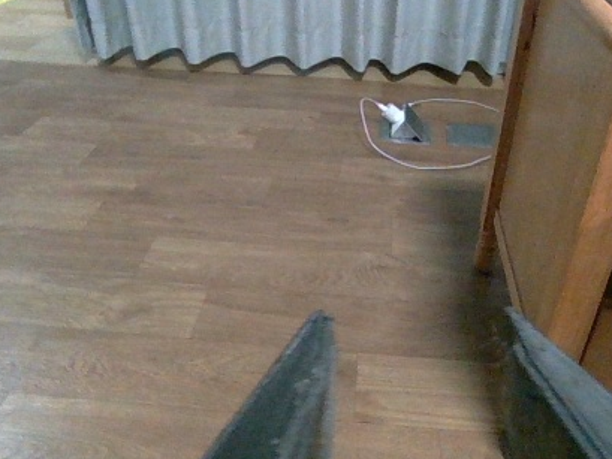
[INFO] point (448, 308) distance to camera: 922 millimetres
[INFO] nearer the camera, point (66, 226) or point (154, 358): point (154, 358)
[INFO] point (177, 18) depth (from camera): 1674 millimetres
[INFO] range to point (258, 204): 1170 millimetres
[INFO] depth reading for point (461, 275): 987 millimetres
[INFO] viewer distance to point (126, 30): 1736 millimetres
